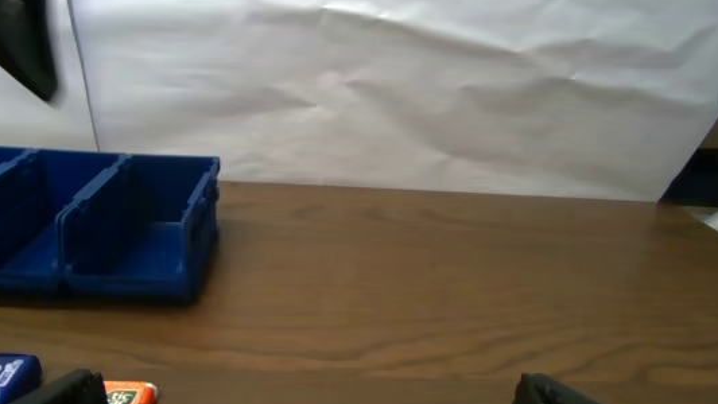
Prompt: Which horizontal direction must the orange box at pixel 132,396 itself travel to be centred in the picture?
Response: right

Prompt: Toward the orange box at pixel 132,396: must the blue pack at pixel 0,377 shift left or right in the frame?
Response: right

